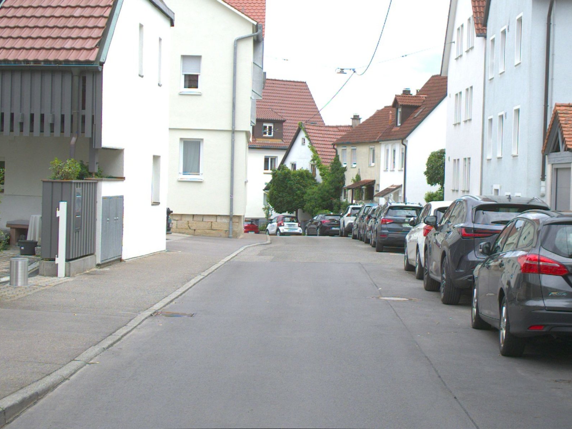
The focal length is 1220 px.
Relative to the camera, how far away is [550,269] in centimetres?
1154

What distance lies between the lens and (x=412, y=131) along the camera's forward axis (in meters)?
74.5

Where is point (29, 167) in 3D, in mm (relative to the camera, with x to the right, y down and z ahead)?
(-5378, -967, 25554)

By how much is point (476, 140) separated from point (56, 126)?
28490mm

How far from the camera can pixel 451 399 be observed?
31.0ft

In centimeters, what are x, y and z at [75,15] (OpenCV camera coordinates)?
(-413, -388, 2388)

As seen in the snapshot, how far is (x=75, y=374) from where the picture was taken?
10.1 m

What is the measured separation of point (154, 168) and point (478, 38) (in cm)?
2526

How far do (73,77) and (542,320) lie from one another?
13.5 metres

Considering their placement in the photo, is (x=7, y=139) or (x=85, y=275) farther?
(x=7, y=139)

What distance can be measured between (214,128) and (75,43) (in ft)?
65.4

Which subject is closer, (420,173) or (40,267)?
(40,267)

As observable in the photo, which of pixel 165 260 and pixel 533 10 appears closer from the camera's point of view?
pixel 165 260

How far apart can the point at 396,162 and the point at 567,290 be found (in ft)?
218

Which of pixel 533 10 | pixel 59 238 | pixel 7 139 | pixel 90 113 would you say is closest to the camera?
pixel 59 238

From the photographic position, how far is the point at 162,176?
91.7ft

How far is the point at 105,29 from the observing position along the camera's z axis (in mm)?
23316

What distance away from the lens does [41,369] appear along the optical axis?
33.9 feet

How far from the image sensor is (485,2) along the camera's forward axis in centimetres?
4595

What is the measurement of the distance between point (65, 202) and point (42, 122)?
299 centimetres

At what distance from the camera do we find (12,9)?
24454 millimetres

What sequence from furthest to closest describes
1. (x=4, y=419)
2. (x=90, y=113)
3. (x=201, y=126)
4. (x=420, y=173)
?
(x=420, y=173)
(x=201, y=126)
(x=90, y=113)
(x=4, y=419)

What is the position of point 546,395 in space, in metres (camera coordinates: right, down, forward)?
(2.12, 1.47, 10.06)
